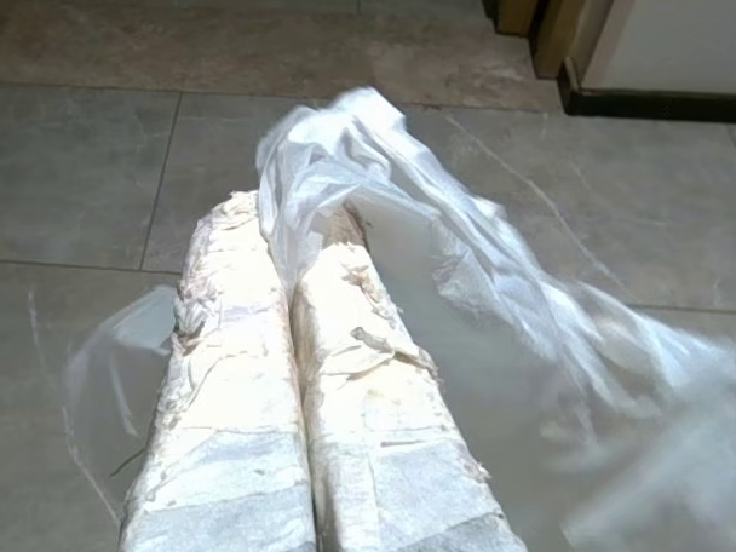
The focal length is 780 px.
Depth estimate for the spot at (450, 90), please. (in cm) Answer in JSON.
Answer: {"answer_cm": 124.7}
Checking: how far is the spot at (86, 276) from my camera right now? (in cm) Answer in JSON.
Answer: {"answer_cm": 92.9}
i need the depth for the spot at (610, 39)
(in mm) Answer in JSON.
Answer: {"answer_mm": 1147}
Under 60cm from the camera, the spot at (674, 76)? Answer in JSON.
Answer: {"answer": false}
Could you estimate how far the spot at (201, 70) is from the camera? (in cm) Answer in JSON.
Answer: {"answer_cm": 122.2}
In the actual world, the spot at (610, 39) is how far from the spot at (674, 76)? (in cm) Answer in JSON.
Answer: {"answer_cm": 12.0}
